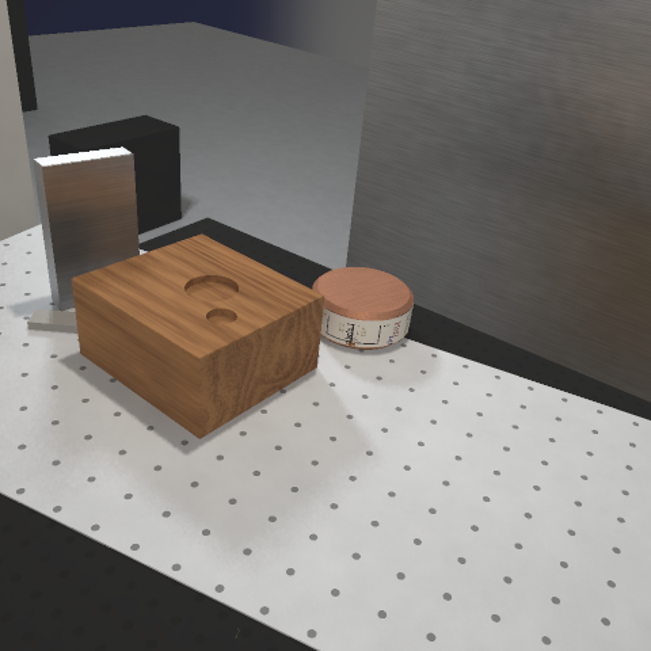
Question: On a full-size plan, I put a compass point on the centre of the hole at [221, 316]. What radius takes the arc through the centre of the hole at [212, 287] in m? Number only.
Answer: 0.038

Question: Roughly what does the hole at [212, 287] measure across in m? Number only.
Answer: 0.038

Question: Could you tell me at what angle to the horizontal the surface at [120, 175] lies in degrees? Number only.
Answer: 90

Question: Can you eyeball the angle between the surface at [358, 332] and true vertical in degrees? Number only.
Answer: 0

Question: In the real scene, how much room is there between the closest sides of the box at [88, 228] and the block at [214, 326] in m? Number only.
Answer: 0.048

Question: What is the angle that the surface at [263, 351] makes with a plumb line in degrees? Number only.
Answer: 0

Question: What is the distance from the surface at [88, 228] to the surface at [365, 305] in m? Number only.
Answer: 0.224

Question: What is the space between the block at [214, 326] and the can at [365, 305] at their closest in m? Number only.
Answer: 0.031

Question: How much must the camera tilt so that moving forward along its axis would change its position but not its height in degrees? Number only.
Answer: 32

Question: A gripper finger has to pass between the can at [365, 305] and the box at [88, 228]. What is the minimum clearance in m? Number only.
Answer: 0.148

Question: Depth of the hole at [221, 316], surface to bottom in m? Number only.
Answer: 0.005

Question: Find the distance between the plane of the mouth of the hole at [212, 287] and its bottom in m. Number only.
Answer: 0.006

